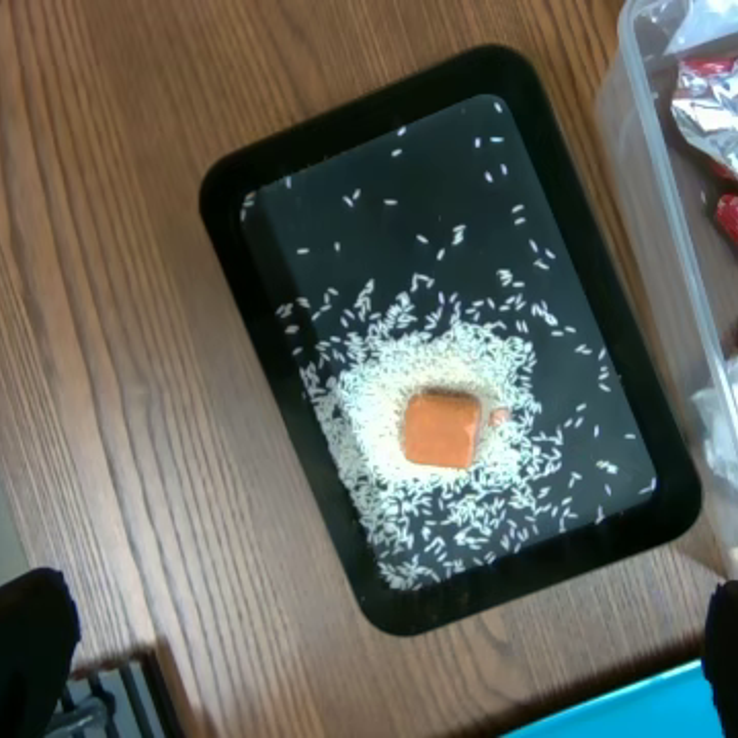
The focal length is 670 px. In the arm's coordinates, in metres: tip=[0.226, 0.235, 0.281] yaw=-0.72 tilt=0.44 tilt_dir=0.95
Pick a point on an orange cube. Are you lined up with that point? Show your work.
Orange cube: pixel (441, 419)
Where the gripper would land: (411, 425)
Error right in the image ~ 0.016 m
Error up in the image ~ 0.003 m
Image right, in the arm's axes = (cos(yaw), sin(yaw)) = (cos(-0.72), sin(-0.72)) = (0.752, -0.659)
Image up, in the arm's axes = (-sin(yaw), cos(yaw)) = (0.659, 0.752)
Move = error right * image right + error up * image up = 0.016 * (0.752, -0.659) + 0.003 * (0.659, 0.752) = (0.014, -0.008) m
Target = tip + move = (0.226, 0.235) + (0.014, -0.008) = (0.240, 0.227) m
Length of the move = sqrt(0.014**2 + (-0.008)**2) = 0.016 m
Lined up (within 0.02 m)? 0.016 < 0.02, so yes
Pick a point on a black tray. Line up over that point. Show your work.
Black tray: pixel (493, 70)
Where the gripper would land: (411, 425)
Error right in the image ~ 0.042 m
Error up in the image ~ 0.194 m
Image right, in the arm's axes = (cos(yaw), sin(yaw)) = (cos(-0.72), sin(-0.72)) = (0.752, -0.659)
Image up, in the arm's axes = (-sin(yaw), cos(yaw)) = (0.659, 0.752)
Move = error right * image right + error up * image up = 0.042 * (0.752, -0.659) + 0.194 * (0.659, 0.752) = (0.159, 0.118) m
Target = tip + move = (0.226, 0.235) + (0.159, 0.118) = (0.385, 0.353) m
Length of the move = sqrt(0.159**2 + 0.118**2) = 0.198 m
Already lined up (within 0.02 m)? 0.198 >= 0.02, so no
